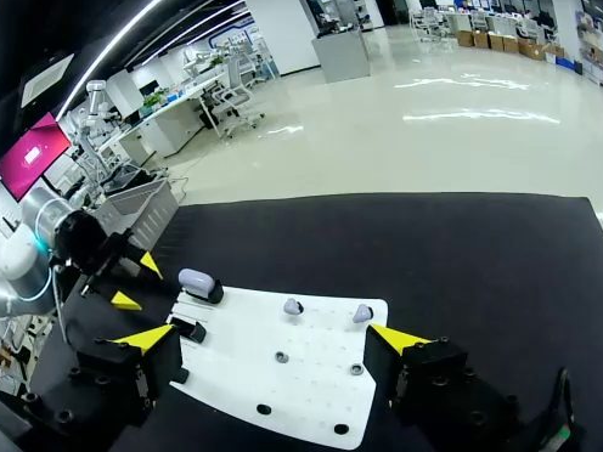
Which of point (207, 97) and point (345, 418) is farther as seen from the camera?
point (207, 97)

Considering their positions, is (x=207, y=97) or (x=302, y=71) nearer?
(x=207, y=97)

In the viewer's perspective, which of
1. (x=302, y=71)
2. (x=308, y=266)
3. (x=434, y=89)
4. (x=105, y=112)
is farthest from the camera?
(x=302, y=71)

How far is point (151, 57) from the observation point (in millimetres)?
4479

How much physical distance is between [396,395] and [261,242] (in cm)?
32.7

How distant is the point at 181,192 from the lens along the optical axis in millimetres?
2496

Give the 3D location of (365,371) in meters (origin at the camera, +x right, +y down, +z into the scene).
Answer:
(0.063, 0.136, 0.211)

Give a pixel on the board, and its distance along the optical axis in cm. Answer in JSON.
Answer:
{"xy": [308, 400], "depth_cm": 20.6}

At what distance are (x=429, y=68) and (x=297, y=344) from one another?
4.164m

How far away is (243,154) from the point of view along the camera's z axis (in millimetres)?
2610

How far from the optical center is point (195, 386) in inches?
9.55

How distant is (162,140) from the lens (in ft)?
11.223

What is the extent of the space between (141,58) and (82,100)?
71.40 inches

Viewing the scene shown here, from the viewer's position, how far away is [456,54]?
10.788 feet

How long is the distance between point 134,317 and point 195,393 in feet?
0.673

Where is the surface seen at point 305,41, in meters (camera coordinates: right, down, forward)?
(0.157, -3.510, 3.980)

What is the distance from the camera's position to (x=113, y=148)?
3454 millimetres

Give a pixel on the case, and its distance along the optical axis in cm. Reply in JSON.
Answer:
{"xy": [195, 280], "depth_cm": 30.3}

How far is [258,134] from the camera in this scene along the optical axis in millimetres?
2887
